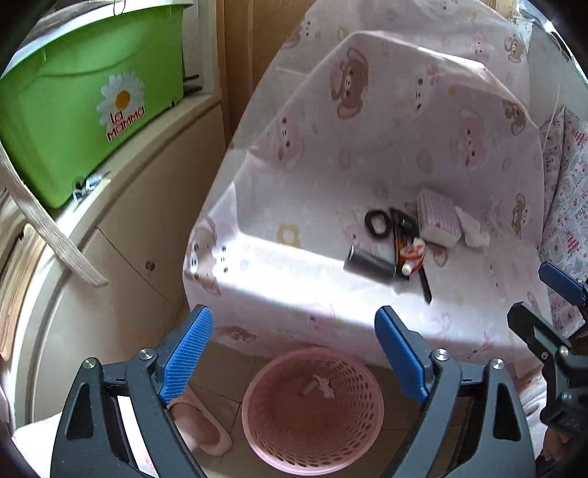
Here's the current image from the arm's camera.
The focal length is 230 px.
How much distance lies between the spot at pixel (470, 160) and the spot at pixel (229, 412), point to point?
[A] 718 mm
[B] 3166 mm
[C] 1507 mm
[D] 342 mm
[A] 718 mm
what depth is the spot at pixel (439, 173) at
[A] 60 mm
[B] 257 mm
[C] 124 mm
[D] 29 mm
[B] 257 mm
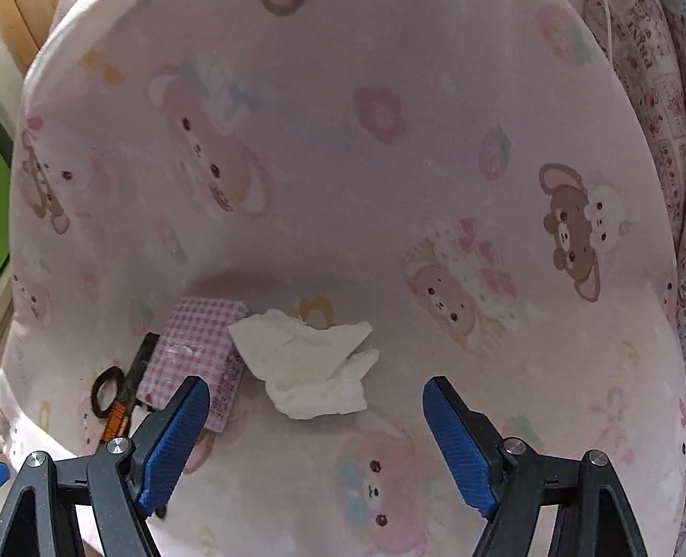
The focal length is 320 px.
How much distance lies between the spot at pixel (274, 426) and the spot at pixel (157, 450), point to point?
[A] 100 mm
[B] 209 mm
[A] 100 mm
what depth is the spot at pixel (224, 427) at
[A] 100 mm
[B] 159 mm
[B] 159 mm
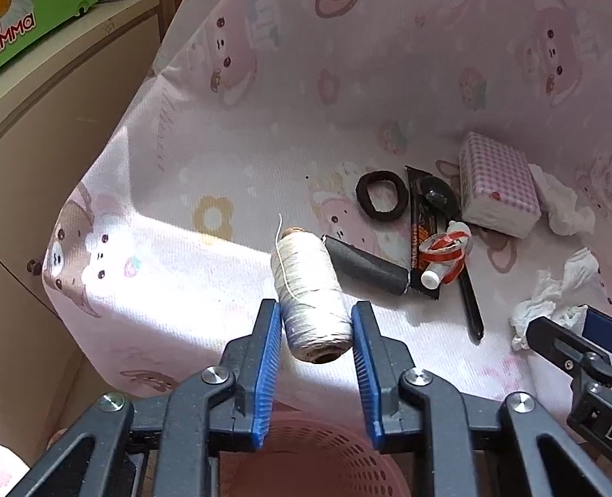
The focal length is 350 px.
How much distance lies between the spot at pixel (515, 216) and the spot at pixel (424, 121), point to point?
[A] 107 mm
[B] 49 mm
[C] 22 mm
[A] 107 mm
what depth is the spot at pixel (173, 102) at
[A] 342 mm
[B] 206 mm
[C] 569 mm
[B] 206 mm
